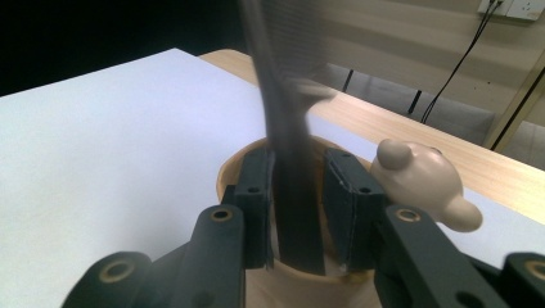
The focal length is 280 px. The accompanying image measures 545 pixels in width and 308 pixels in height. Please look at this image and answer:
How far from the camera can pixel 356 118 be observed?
0.326 metres

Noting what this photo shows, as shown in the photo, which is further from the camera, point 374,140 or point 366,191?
point 374,140

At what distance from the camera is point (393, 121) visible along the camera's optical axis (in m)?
0.321

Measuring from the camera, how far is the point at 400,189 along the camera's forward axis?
77 mm

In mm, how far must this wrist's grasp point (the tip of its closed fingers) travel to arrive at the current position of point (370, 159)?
145

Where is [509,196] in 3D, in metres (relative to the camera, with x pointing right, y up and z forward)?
(0.198, -0.037, 0.231)

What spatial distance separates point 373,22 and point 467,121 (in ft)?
2.541

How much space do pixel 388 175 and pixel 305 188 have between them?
1.13 inches

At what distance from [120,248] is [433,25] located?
1315 millimetres

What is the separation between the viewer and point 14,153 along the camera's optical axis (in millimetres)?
245

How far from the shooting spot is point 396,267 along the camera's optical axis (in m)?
0.061

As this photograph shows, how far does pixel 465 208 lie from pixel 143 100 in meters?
0.323

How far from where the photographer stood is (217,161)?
236 millimetres

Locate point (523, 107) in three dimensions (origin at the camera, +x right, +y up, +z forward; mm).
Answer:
(953, 175, 1049)

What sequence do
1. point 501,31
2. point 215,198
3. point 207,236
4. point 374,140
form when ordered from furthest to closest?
point 501,31 → point 374,140 → point 215,198 → point 207,236

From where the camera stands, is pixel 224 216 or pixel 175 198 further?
pixel 175 198

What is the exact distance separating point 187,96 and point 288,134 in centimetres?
25.8

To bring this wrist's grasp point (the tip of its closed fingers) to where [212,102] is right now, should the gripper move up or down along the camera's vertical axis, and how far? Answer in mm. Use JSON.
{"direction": "up", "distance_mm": 64}

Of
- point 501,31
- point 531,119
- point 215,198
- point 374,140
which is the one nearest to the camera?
point 215,198

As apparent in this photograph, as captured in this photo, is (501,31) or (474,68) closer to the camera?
(501,31)

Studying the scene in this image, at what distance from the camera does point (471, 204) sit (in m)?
0.079

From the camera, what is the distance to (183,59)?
0.411 meters

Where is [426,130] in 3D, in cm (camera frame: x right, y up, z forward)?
(17.0, 2.5, 30.7)

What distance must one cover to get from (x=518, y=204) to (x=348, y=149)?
0.464 ft

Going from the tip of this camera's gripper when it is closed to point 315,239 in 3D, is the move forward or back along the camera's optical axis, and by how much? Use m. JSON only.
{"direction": "back", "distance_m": 0.020}

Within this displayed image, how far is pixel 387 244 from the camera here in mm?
65

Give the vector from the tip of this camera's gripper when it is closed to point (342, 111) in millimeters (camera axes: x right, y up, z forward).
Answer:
(77, 58, 228)
